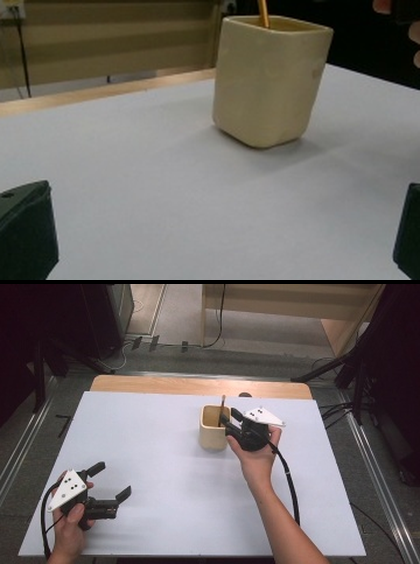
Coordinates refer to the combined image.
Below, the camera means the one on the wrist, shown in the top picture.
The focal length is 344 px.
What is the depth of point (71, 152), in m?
0.320
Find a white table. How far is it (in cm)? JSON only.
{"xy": [171, 237], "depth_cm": 23.4}
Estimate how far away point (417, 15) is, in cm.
28.8
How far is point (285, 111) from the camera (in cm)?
32.2
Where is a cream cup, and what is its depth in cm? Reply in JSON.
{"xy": [271, 78], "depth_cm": 29.8}
